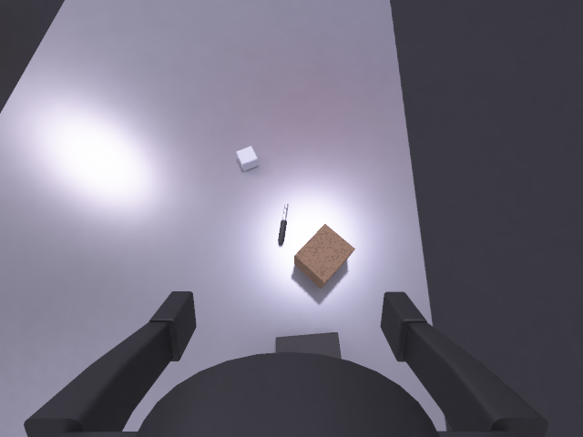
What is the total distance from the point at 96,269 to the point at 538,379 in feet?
4.770

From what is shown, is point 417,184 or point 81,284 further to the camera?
point 417,184

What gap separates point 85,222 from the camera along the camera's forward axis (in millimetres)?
433

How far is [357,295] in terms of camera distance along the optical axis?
388mm

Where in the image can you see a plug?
(283,226)

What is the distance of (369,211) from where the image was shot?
0.436 m

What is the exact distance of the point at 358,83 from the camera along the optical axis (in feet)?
1.766

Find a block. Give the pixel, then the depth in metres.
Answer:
[248,157], 0.450 metres

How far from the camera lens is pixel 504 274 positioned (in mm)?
1153

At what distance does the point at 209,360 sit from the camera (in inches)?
14.11

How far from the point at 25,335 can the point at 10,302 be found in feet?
0.189

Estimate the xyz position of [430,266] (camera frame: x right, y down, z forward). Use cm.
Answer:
(60.0, 20.6, 116.8)

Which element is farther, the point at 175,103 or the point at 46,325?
the point at 175,103

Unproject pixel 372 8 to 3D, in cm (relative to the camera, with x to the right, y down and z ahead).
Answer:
(18.6, -48.3, 62.3)

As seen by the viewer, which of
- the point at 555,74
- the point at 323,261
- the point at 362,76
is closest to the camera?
the point at 323,261

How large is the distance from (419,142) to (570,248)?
0.801m

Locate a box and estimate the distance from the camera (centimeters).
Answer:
(322,255), 35.1 centimeters

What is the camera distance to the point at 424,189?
1305 millimetres

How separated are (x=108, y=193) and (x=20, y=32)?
226.5cm

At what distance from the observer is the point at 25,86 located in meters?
0.542
